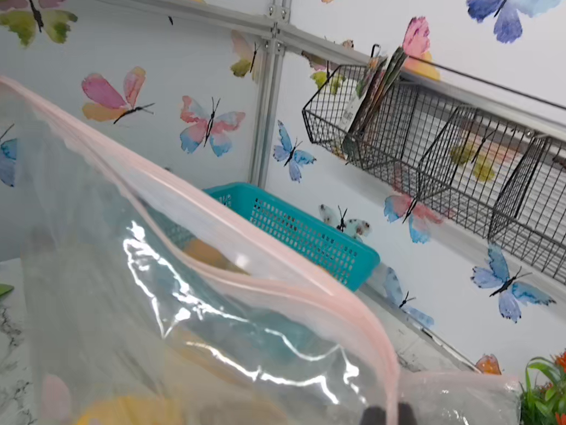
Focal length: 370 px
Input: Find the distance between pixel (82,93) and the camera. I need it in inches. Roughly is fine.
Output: 28
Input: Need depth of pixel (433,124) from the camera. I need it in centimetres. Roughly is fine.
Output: 57
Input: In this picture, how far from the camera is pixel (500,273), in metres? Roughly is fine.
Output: 0.55
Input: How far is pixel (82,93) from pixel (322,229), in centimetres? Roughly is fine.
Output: 44
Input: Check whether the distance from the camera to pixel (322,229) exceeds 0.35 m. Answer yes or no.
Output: Yes.
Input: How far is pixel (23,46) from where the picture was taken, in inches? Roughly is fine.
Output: 25
